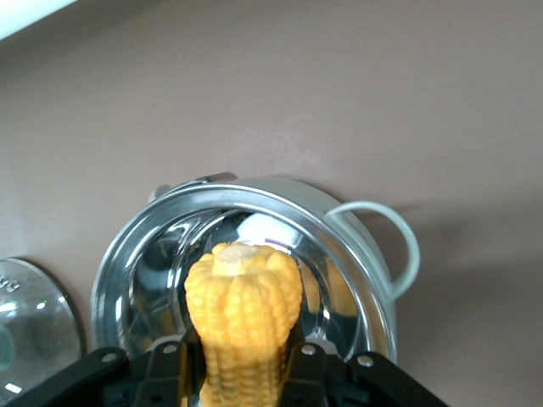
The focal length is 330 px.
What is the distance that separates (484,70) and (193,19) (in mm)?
306

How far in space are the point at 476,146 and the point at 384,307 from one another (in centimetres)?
19.3

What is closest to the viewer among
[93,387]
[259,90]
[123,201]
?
[93,387]

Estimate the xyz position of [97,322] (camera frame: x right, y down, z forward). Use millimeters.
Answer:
(-143, 96, 265)

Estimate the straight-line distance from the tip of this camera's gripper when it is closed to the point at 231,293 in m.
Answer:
0.052

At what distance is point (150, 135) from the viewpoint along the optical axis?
39.5cm

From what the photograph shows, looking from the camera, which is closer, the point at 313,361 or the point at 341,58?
the point at 313,361

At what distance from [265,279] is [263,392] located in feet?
0.138

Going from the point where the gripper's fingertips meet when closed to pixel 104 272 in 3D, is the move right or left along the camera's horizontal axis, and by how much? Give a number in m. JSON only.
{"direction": "left", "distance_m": 0.122}

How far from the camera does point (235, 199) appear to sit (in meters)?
0.230

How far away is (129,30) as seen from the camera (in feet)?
1.293

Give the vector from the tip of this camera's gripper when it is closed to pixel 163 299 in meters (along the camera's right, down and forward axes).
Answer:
(-0.094, 0.031, 0.148)

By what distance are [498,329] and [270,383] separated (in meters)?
0.283

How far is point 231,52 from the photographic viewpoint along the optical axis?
1.183ft

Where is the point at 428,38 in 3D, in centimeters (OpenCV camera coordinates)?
(14.6, -15.6, 30.6)

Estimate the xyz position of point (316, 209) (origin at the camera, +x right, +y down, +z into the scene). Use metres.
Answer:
(0.029, 0.003, 0.222)

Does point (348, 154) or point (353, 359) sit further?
point (348, 154)

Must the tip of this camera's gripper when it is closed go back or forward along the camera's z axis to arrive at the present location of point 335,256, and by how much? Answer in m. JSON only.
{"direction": "forward", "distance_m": 0.049}

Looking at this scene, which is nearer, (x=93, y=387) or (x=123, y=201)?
(x=93, y=387)

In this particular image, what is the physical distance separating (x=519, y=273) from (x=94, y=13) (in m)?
0.552

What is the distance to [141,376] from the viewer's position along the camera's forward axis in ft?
0.354

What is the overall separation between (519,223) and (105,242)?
46.0 centimetres

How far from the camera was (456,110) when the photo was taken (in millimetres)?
303

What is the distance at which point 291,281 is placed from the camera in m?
0.128

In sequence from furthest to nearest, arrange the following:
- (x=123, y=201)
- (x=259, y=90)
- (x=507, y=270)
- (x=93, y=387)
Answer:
1. (x=123, y=201)
2. (x=259, y=90)
3. (x=507, y=270)
4. (x=93, y=387)

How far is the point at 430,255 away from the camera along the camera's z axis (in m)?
0.317

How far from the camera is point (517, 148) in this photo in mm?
291
